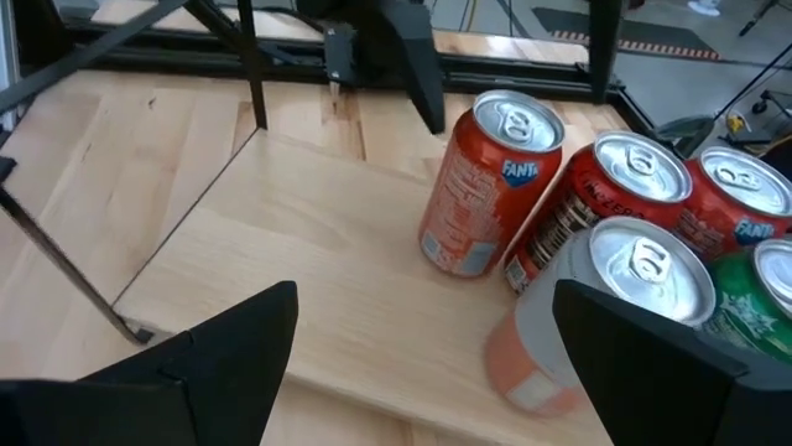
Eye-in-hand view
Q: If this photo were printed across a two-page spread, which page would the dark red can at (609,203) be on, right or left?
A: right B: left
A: A
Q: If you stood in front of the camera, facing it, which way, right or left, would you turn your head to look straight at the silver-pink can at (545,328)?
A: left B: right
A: A
